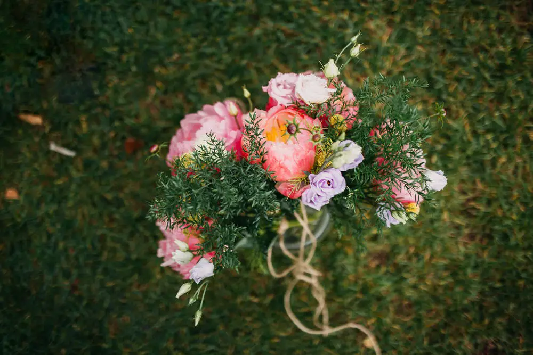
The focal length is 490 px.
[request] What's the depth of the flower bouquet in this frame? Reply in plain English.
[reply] Judging by eye, the flower bouquet is 56.5 cm from the camera.
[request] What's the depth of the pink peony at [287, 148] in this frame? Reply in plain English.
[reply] Judging by eye, the pink peony at [287, 148] is 55.7 cm from the camera.
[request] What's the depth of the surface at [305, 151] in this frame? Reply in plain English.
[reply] Judging by eye, the surface at [305, 151] is 56.4 cm from the camera.
